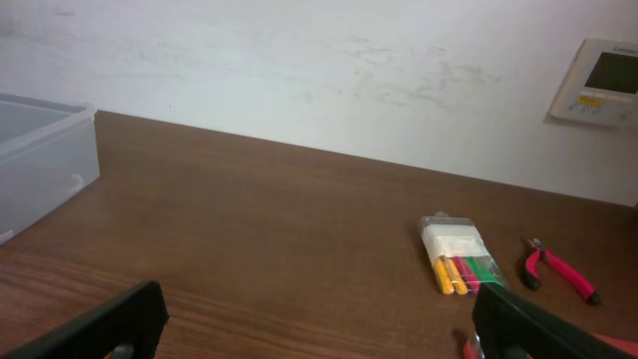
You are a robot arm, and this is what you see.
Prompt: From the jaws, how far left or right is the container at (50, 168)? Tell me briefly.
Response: It's 29 cm to the left.

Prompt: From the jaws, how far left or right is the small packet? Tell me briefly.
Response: It's 16 cm to the right.

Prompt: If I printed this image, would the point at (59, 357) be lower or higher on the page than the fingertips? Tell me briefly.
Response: The point at (59, 357) is lower in the image.

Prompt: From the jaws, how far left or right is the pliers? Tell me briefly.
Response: It's 29 cm to the right.

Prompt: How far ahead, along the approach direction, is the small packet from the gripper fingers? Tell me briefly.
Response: 21 cm along the approach axis.

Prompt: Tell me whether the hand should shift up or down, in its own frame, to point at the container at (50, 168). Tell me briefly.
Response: You'd move down.

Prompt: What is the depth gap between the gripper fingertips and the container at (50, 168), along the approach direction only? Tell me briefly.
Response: 24 cm ahead.

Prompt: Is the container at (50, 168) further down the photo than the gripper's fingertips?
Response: No.

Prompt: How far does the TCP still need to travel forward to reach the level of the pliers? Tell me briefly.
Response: 27 cm forward.

